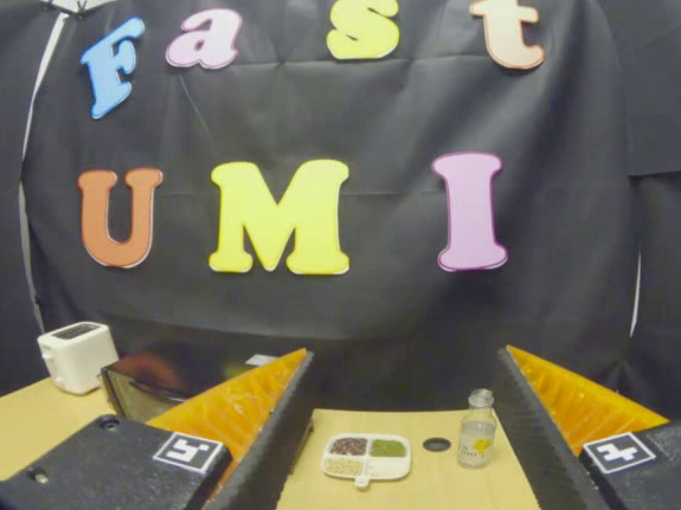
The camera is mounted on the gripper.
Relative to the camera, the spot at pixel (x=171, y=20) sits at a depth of 90.3 centimetres.
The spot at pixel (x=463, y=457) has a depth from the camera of 54.8 centimetres.
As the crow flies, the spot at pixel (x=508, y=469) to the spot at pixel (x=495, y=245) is 56.9 centimetres.
